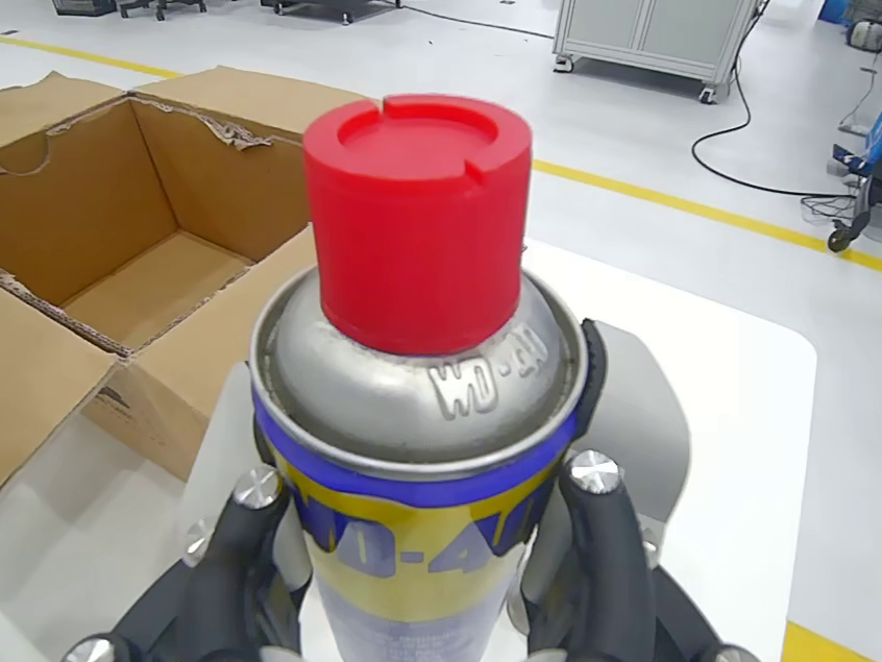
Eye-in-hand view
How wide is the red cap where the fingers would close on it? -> 3.0 cm
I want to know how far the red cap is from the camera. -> 6.1 cm
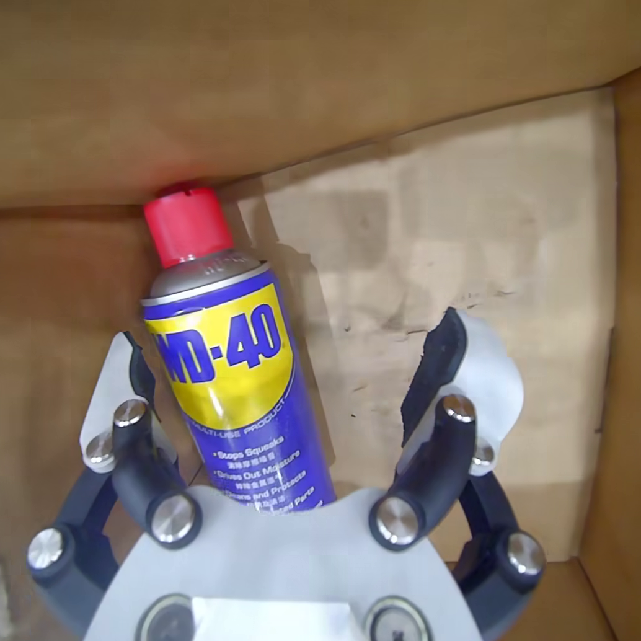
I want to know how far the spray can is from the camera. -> 11.2 cm
